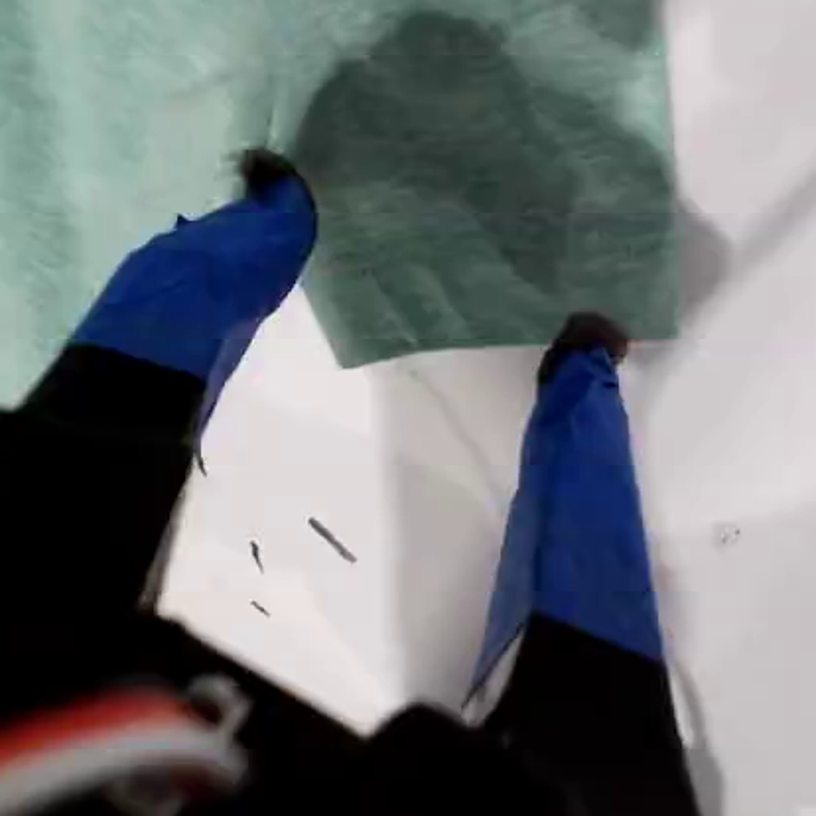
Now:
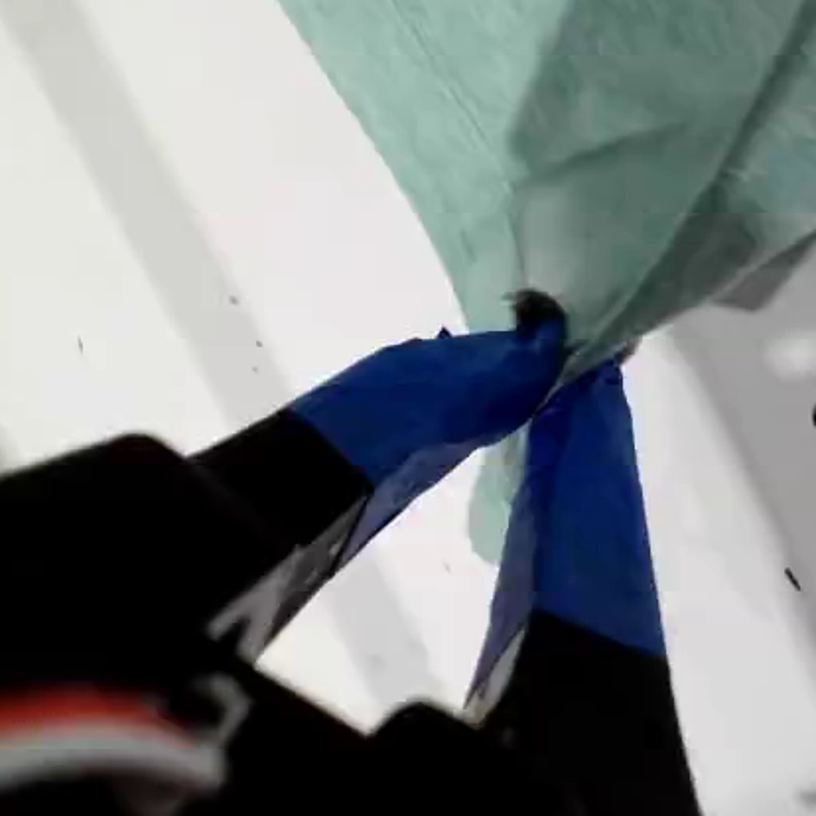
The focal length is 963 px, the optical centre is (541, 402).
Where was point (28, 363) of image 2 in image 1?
out of view
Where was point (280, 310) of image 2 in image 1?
out of view
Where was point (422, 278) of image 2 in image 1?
out of view
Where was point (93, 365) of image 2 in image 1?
out of view
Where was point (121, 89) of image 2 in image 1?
out of view
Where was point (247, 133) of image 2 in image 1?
out of view
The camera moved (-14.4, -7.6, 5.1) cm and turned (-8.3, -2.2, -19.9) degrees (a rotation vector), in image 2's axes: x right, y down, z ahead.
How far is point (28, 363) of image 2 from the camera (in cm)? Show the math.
Match in image 1: out of view, so can't triangulate
Estimated depth ~ 35.1 cm
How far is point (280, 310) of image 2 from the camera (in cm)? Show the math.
Match in image 1: out of view, so can't triangulate
Estimated depth ~ 28.4 cm
